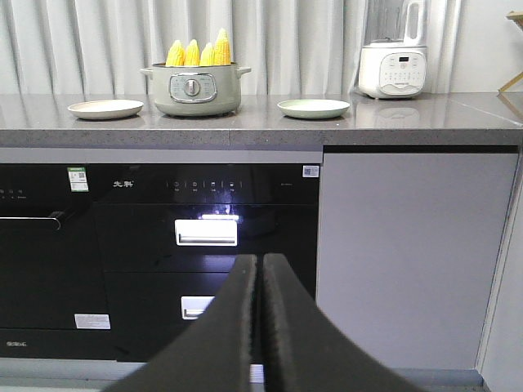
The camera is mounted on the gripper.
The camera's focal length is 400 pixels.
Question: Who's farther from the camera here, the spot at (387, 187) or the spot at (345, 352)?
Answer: the spot at (387, 187)

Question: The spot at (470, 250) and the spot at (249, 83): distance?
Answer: 953 mm

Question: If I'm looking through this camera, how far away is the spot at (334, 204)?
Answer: 1033 mm

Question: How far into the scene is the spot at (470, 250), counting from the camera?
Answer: 1059 mm

